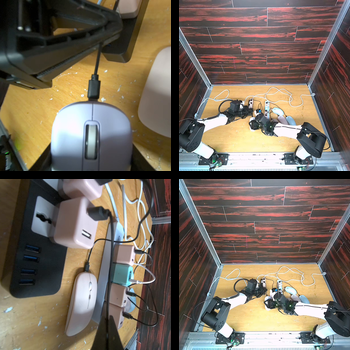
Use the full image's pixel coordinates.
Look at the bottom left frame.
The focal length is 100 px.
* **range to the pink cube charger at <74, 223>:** 4 inches
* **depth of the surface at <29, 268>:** 4 inches
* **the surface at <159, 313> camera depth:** 20 inches
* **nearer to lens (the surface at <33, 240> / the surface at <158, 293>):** the surface at <33, 240>
